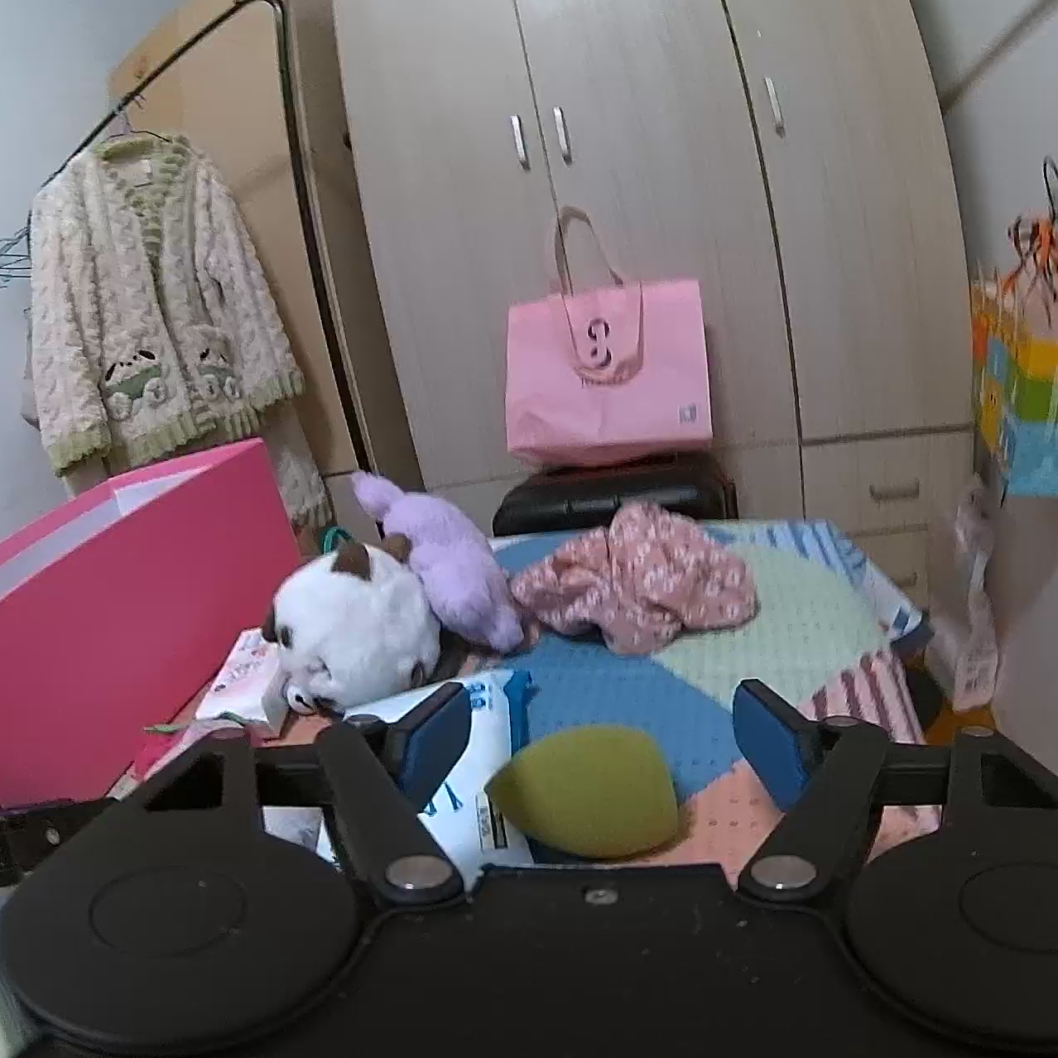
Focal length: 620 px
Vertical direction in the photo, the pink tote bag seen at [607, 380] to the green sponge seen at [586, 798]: down.
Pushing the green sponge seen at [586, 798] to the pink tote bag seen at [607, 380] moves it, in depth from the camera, farther
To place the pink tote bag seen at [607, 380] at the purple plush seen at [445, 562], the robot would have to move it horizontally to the left in the image.
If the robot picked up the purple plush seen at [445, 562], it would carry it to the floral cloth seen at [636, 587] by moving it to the right in the frame.
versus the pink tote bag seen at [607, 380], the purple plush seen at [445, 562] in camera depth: closer
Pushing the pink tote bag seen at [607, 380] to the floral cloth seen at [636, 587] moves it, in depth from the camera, closer
